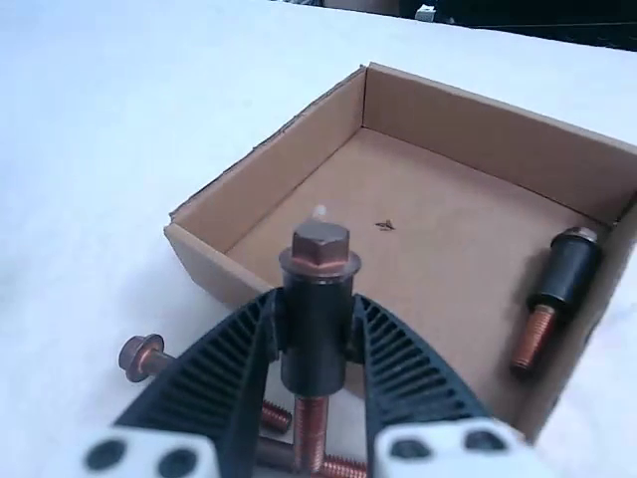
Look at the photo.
distance from camera to point (188, 402)?
3 in
From where this photo was taken, how far away is point (562, 448)?
6 in
Compare the depth of point (312, 257) and point (530, 201); which is closer to the camera?
Point (312, 257)
distance point (115, 296) and point (562, 448)
8 in
